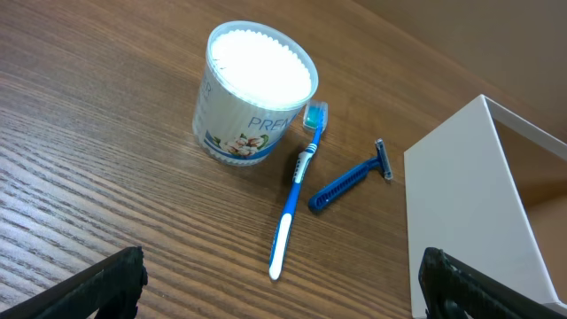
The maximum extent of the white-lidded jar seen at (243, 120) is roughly 10.9 centimetres.
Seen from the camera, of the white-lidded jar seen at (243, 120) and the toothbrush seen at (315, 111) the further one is the toothbrush.
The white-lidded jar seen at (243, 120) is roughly 7.0 centimetres across.
